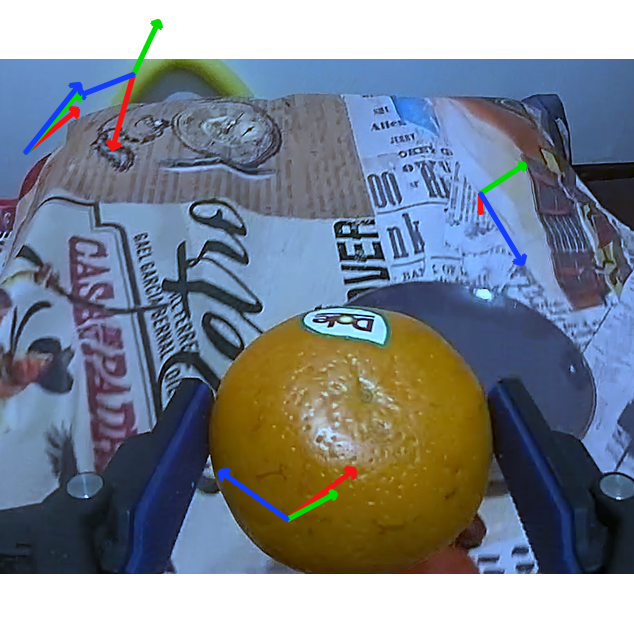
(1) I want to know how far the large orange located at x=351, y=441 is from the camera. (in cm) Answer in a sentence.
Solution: The estimated depth of the large orange located at x=351, y=441 from the camera is 9.0cm.
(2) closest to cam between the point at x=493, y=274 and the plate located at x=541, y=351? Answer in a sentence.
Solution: Of the point at x=493, y=274 and the plate located at x=541, y=351, the shallower in depth is the plate located at x=541, y=351.
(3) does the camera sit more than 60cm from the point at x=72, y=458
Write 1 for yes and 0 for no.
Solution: 0
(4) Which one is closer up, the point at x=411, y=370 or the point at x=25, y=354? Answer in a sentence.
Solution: Of the point at x=411, y=370 and the point at x=25, y=354, the camera is closer to the point at x=411, y=370.
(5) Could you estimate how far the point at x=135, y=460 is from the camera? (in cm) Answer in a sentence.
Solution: Looking through the camera, the point at x=135, y=460 is about 8.4cm away.
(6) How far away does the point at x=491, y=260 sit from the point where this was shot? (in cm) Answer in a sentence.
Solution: The camera is separated from the point at x=491, y=260 by 44.1cm.
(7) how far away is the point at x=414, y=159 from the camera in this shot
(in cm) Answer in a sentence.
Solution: The z-distance from the camera to the point at x=414, y=159 is 53.8cm.
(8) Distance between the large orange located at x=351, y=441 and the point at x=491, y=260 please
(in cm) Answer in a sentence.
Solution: The distance of the large orange located at x=351, y=441 from the point at x=491, y=260 is about 39.1cm.
